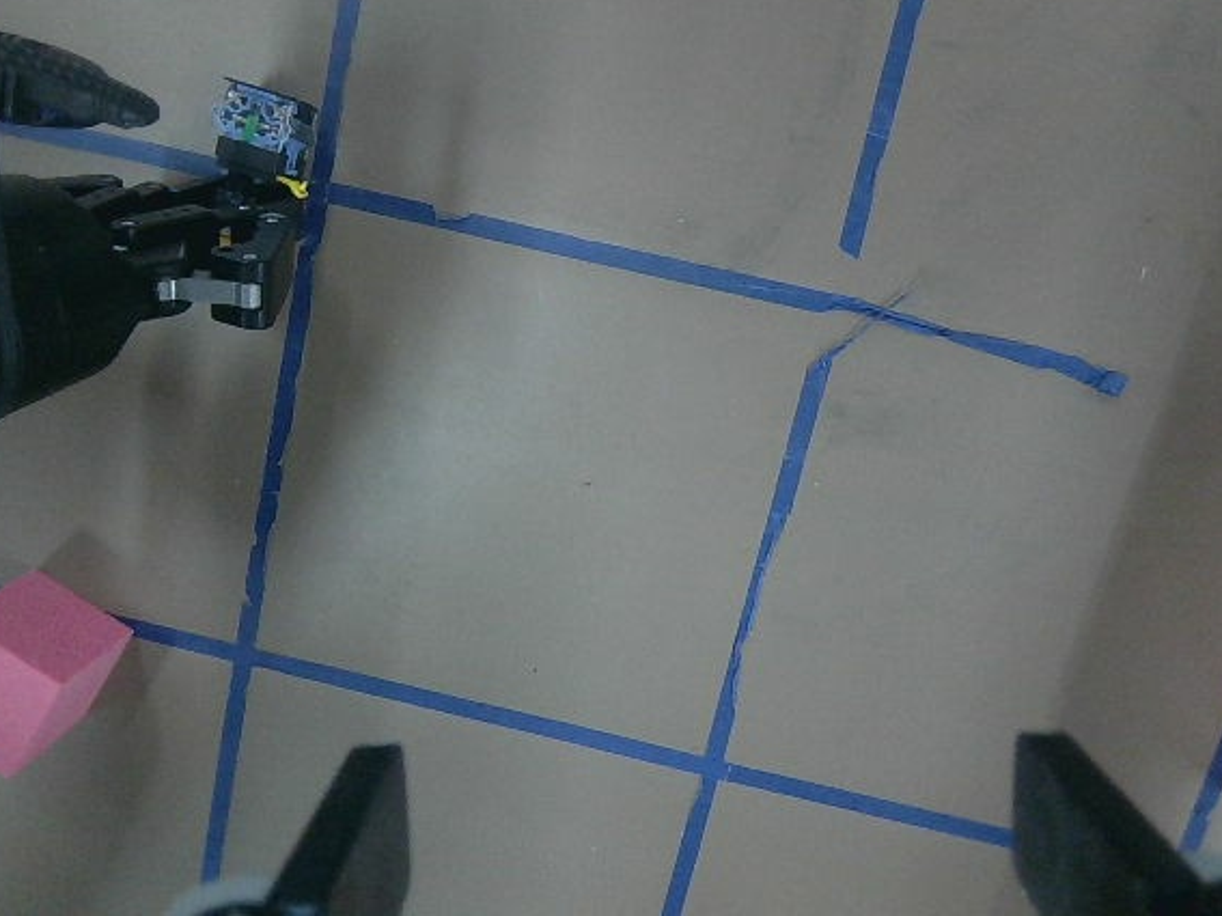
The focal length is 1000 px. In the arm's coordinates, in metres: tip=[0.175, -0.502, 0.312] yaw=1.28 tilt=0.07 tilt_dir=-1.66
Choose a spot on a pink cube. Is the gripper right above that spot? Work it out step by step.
Pink cube: pixel (29, 656)
Where the gripper would land: (703, 446)
Offset right in the picture ~ -0.312 m
Offset up in the picture ~ -0.088 m
Picture right, in the arm's axes = (cos(yaw), sin(yaw)) = (cos(1.28), sin(1.28)) = (0.287, 0.958)
Picture up, in the arm's axes = (-sin(yaw), cos(yaw)) = (-0.958, 0.287)
Move = offset right * picture right + offset up * picture up = -0.312 * (0.287, 0.958) + (-0.088) * (-0.958, 0.287) = (-0.005, -0.324) m
Target = tip + move = (0.175, -0.502) + (-0.005, -0.324) = (0.170, -0.826) m
Length of the move = sqrt((-0.005)**2 + (-0.324)**2) = 0.324 m
Lined up (within 0.02 m)? 0.324 >= 0.02, so no
